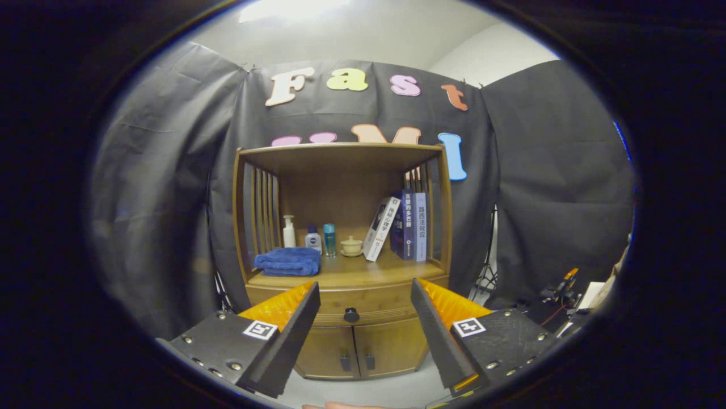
### Find the real distance, not the image one, between the surface at column 518, row 196 and the surface at column 487, row 295. Give it in inches. No need to be exact. Answer in a sentence.
It's about 34 inches.

### What distance is the surface at column 477, row 300 from the camera at? Give it in inches. No need to be exact. Answer in a sentence.
I'd estimate 43 inches.

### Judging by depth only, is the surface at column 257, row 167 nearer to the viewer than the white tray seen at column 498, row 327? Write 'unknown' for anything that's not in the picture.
unknown

### Is a small pale cup visible?
yes

